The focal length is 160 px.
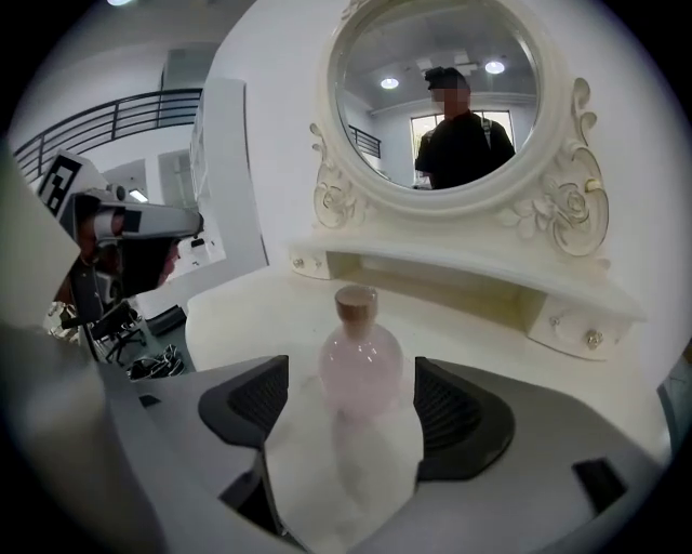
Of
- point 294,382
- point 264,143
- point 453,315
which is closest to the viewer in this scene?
point 294,382

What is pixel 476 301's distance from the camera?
0.806 ft

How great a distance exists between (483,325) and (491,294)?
95 millimetres

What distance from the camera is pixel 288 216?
65.4 centimetres

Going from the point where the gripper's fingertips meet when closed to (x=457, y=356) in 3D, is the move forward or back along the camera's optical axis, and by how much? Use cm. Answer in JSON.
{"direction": "forward", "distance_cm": 5.3}

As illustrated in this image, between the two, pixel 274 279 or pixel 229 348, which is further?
pixel 274 279

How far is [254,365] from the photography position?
65 mm

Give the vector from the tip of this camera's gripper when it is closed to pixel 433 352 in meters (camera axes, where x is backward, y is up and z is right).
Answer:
(-0.067, -0.036, 0.109)

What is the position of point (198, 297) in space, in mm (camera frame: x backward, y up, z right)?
(-373, -55, -430)

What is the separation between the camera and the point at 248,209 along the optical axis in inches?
32.65

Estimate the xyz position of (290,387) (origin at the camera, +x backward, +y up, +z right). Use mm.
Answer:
(-148, -116, -60)

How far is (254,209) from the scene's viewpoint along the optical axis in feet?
2.815

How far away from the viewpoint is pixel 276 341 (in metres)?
0.214

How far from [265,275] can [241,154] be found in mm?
827

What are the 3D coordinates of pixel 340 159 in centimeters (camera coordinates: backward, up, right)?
(-33.9, 28.2, -1.8)

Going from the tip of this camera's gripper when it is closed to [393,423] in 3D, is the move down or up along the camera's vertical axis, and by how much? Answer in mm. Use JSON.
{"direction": "down", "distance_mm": 70}

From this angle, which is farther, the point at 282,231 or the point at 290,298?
the point at 282,231

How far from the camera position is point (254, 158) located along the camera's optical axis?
702 mm

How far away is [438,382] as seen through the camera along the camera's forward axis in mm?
62

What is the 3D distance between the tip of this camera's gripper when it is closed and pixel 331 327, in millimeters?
131

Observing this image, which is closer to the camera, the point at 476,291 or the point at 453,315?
the point at 453,315

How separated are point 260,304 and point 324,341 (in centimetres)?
18.4

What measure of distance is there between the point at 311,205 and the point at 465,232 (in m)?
0.457

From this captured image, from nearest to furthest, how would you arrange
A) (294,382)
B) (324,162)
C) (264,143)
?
(294,382), (324,162), (264,143)

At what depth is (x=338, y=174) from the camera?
0.368 m

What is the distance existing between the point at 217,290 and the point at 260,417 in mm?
482

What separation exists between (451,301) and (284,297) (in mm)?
323
